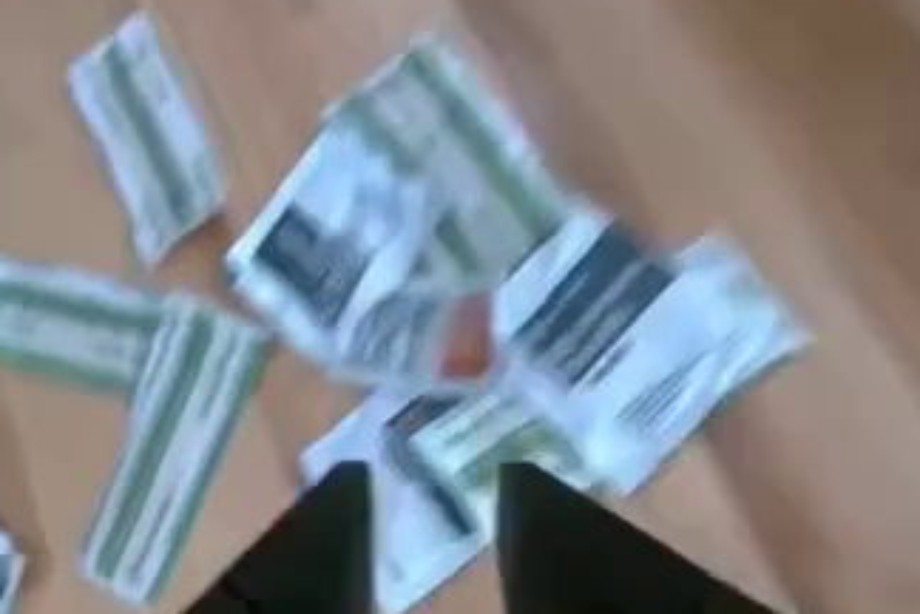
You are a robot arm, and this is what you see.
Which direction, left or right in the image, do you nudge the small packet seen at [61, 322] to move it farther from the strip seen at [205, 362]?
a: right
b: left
b
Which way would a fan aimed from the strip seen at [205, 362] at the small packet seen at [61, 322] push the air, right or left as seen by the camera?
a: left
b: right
a
